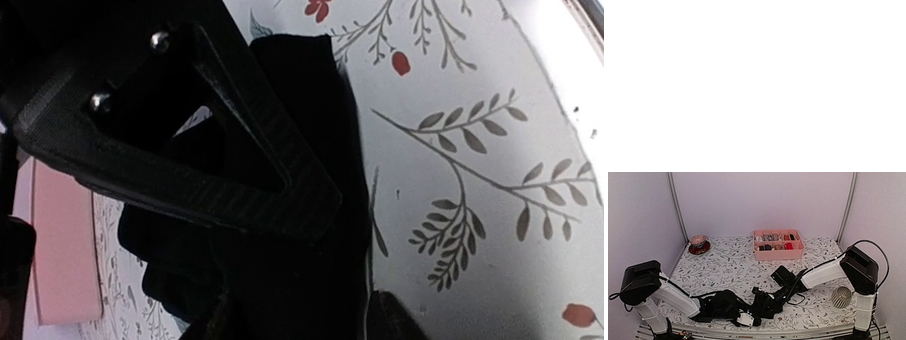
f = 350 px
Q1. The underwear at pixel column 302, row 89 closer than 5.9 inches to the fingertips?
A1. yes

